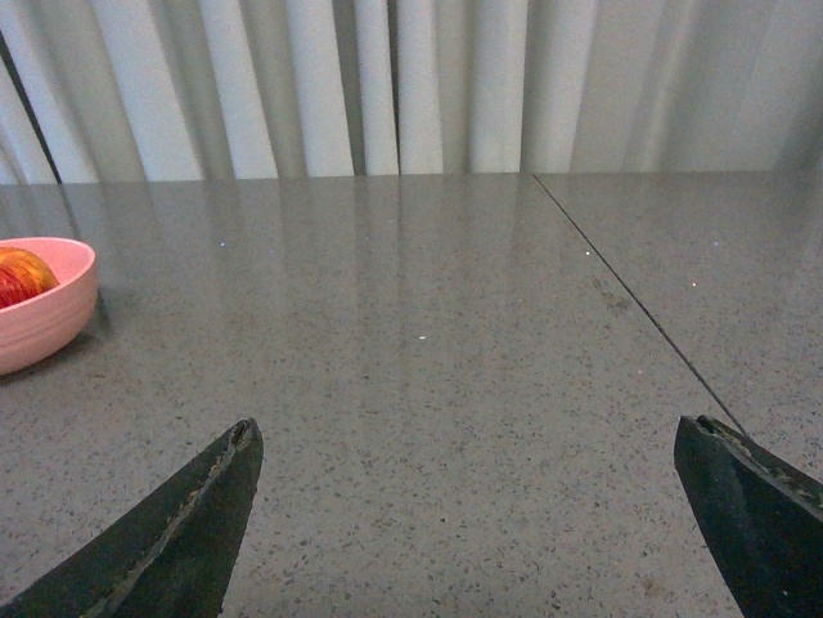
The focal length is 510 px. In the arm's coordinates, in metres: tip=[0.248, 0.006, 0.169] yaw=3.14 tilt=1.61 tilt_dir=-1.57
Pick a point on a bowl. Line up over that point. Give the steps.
Bowl: pixel (39, 317)
Where the gripper would land: below the picture
Gap right in the picture ≈ -0.228 m
Gap up in the picture ≈ 0.182 m
Picture right, in the arm's axes = (cos(yaw), sin(yaw)) = (cos(3.14), sin(3.14)) = (-1.000, 0.002)
Picture up, in the arm's axes = (-sin(yaw), cos(yaw)) = (-0.002, -1.000)
Move = gap right × picture right + gap up × picture up = -0.228 × (-1.000, 0.002) + 0.182 × (-0.002, -1.000) = (0.228, -0.182) m
New position = tip + move = (0.248, 0.006) + (0.228, -0.182) = (0.476, -0.176) m
Distance to move = √(0.228² + (-0.182)²) = 0.292 m
Already lined up (within 0.02 m)? 0.292 ≥ 0.02, so no
